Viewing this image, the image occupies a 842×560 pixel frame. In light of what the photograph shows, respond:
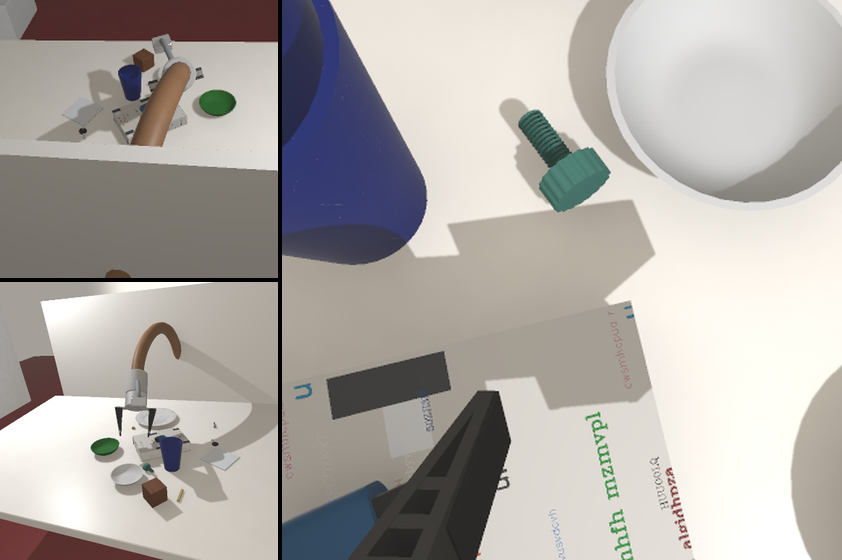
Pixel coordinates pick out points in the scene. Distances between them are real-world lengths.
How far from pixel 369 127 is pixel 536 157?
7.7 cm

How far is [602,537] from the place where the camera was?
0.484 ft

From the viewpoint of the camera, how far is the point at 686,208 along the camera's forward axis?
0.639 feet

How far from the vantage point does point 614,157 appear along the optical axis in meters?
0.200

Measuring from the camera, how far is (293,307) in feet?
0.651

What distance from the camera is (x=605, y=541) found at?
5.80 inches

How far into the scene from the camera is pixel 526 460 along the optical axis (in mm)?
152

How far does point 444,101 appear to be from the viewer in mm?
207

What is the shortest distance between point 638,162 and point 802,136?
0.065 metres

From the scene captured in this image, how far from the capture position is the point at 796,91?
194 millimetres

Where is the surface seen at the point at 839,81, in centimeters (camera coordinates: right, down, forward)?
(10.6, -7.6, 18.3)

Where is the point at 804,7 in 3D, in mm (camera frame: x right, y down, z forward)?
(92, -104, 185)

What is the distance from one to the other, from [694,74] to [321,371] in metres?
0.172

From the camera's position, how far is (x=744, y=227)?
0.192 meters

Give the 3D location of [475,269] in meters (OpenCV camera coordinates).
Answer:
(-0.029, -0.004, 0.196)
